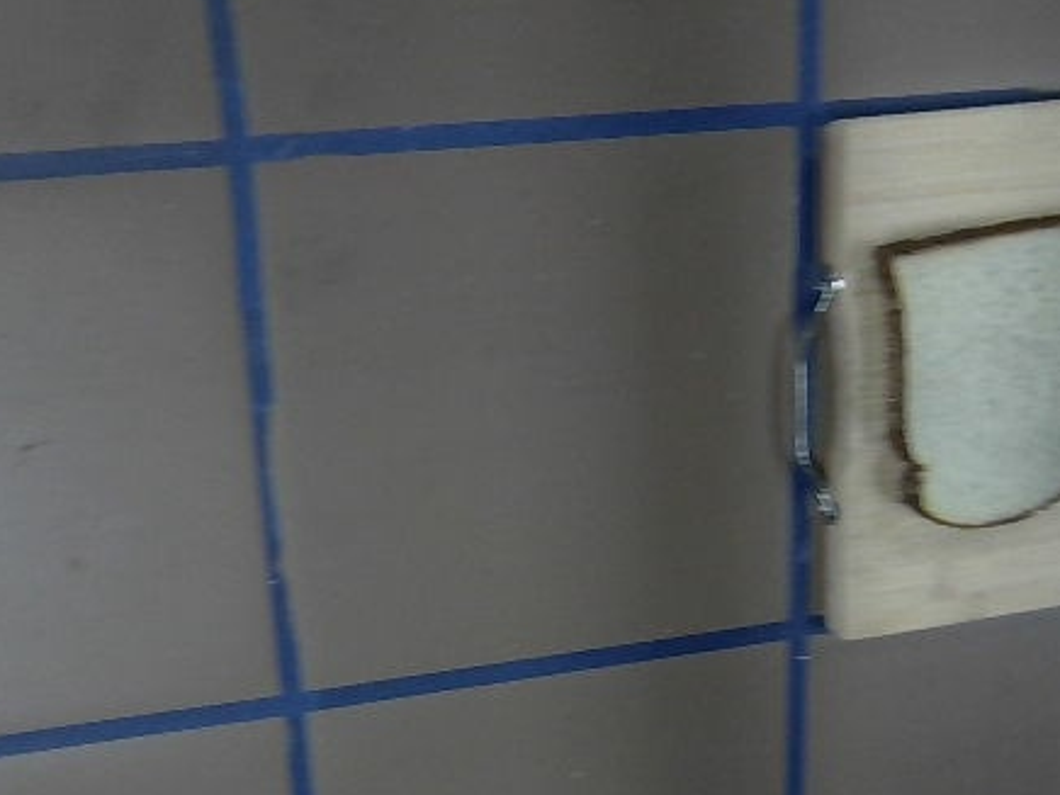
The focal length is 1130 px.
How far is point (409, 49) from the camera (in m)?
0.443
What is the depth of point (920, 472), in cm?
50.6
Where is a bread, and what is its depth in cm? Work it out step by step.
Location: (1000, 312)
Edge pixels: (993, 226), (1021, 516)
Apparent span = sqrt((1021 - 993)^2 + (516 - 226)^2) = 291 px
Actual span ≈ 13.5 cm
Depth = focal length * actual span / apparent span = 1130 * 13.5 / 291 = 52.4 cm
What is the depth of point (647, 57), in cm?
46.1
